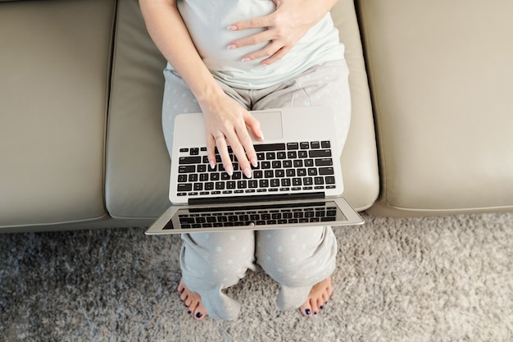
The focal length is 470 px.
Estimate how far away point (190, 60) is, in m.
0.980
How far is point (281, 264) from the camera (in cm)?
101.1
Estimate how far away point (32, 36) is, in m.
1.188
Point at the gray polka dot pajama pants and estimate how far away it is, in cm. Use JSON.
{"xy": [263, 247], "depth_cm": 101.8}
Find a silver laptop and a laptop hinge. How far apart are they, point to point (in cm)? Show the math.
Silver laptop: pixel (270, 185), depth ≈ 92.7 cm
Laptop hinge: pixel (256, 198), depth ≈ 92.5 cm
Gap across the image ≈ 3.7 cm
Depth gap = 92.7 − 92.5 = 0.2 cm
Distance = √(gap across the image² + depth gap²) = √(3.7² + 0.2²) = 3.7 cm
